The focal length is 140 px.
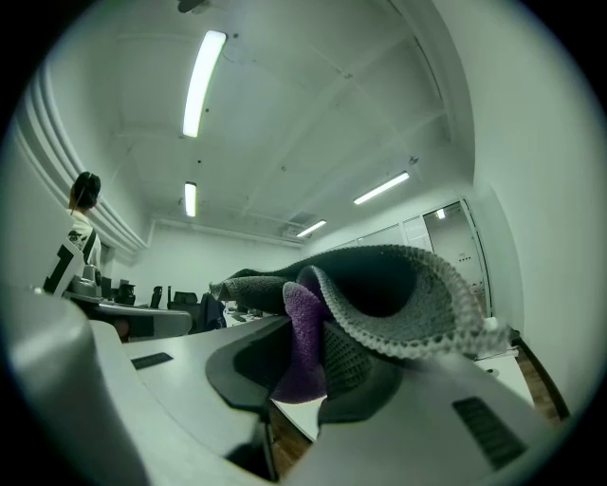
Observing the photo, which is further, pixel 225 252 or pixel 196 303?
pixel 225 252

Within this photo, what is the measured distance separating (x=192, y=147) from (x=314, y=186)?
293.9cm

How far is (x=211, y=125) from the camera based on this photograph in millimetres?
1731

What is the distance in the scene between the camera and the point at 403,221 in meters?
3.044

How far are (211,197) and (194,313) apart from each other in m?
3.049

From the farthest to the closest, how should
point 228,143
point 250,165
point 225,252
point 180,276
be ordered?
point 225,252, point 180,276, point 250,165, point 228,143

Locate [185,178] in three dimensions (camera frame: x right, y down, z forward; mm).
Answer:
(-2885, -1566, 2585)

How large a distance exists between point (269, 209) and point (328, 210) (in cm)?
205.3

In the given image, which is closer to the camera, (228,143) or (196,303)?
(196,303)

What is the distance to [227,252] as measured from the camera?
4.204m

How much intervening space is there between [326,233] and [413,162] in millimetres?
3384

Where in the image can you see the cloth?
[398, 285]

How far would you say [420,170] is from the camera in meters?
2.733

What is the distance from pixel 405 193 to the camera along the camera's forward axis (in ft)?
9.981

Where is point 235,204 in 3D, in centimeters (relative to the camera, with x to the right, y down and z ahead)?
(-215.5, -121.7, 389.0)

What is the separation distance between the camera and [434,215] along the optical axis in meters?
2.561

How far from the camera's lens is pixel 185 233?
354.0 centimetres

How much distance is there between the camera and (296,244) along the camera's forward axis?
5.675 metres
